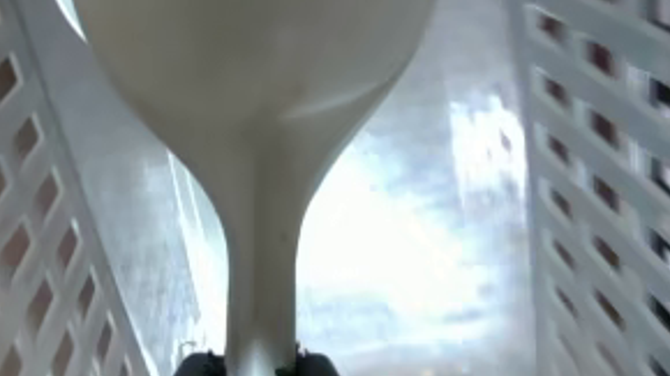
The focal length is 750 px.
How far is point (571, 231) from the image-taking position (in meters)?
0.170

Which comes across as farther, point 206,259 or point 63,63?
point 206,259

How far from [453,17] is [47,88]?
0.090 m

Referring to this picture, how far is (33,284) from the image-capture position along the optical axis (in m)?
0.138

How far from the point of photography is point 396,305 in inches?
7.86

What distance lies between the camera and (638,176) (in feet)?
0.439

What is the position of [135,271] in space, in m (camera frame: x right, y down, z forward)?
(-0.050, 0.020, 0.183)

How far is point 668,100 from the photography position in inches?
4.68

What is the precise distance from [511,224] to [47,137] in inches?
4.42

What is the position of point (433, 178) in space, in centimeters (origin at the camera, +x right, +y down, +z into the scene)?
(2.3, -0.3, 18.2)

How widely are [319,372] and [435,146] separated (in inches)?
3.91

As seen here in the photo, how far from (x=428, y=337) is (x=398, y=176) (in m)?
0.050

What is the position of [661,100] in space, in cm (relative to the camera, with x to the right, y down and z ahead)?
(4.9, -1.4, 12.0)

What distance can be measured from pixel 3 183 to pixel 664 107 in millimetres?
112

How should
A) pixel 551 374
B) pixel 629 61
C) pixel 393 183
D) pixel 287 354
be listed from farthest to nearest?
pixel 551 374
pixel 393 183
pixel 629 61
pixel 287 354

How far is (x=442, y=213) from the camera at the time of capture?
0.187 metres

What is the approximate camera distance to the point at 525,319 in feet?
0.678

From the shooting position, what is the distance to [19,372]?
129 mm

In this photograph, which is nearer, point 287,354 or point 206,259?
point 287,354

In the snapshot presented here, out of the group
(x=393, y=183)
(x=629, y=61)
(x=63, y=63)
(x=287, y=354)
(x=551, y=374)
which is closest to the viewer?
(x=287, y=354)

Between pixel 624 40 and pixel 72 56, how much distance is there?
107 mm

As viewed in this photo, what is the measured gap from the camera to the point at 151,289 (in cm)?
18.7
